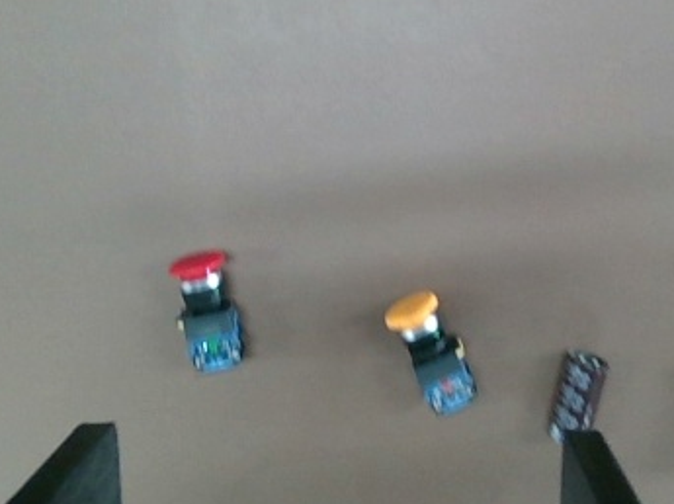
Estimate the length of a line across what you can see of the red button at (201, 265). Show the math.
Real size ≈ 3.7 cm
Edge pixels: (170, 273), (225, 260)
Apparent size = sqrt((225 - 170)^2 + (273 - 260)^2) = 57 px
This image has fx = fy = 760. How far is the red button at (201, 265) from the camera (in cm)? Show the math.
Distance from the camera = focal length * real size / apparent size = 760 * 3.7 / 57 = 49.3 cm
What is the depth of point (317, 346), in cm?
54.3
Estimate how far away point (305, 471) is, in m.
0.556
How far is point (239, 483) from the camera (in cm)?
55.6
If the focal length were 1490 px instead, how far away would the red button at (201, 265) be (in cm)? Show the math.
Distance from the camera = focal length * real size / apparent size = 1490 * 3.7 / 57 = 96.7 cm
